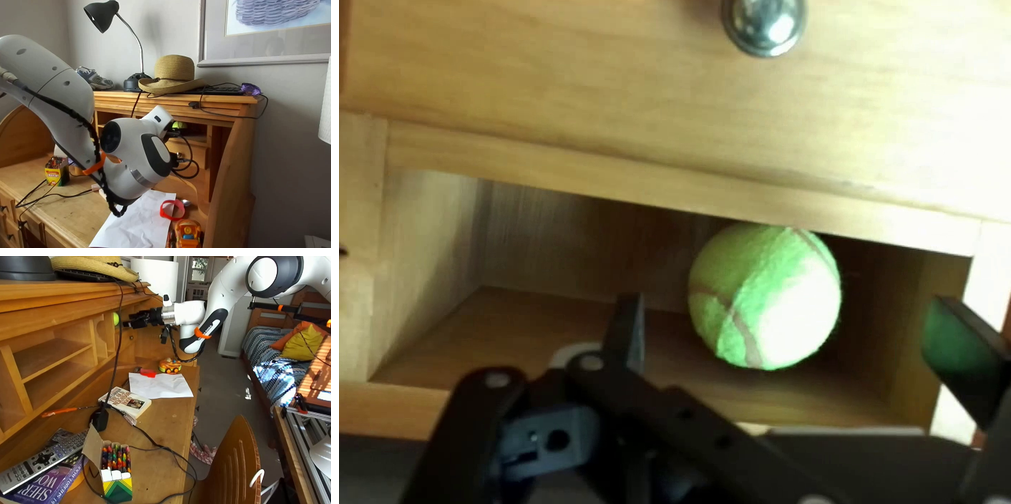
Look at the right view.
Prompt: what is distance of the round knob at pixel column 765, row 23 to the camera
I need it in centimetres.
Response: About 12.5 cm

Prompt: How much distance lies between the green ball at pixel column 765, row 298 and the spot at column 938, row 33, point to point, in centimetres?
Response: About 10.4 cm

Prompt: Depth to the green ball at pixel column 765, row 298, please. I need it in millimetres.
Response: About 201 mm

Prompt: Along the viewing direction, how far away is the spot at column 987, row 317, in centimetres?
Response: About 18.6 cm

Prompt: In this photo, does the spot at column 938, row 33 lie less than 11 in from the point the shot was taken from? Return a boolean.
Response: True

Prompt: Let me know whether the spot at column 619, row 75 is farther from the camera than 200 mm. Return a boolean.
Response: False

